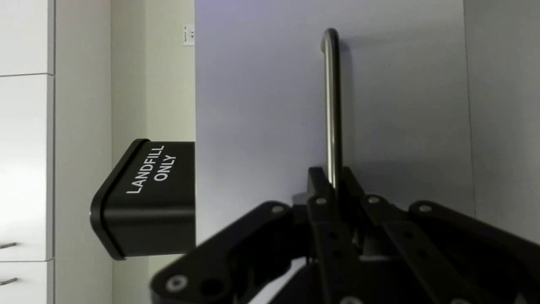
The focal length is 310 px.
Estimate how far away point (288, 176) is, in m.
0.17
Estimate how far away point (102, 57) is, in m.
1.01
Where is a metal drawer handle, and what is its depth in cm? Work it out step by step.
Position in the image: (332, 105)
Edges: (329, 28), (336, 190)
Apparent size = √((336 − 329)² + (190 − 28)²) = 162 px
Physical size ≈ 8.3 cm
Distance = focal length × physical size / apparent size = 310 × 8.3 / 162 = 15.9 cm
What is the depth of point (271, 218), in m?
0.11
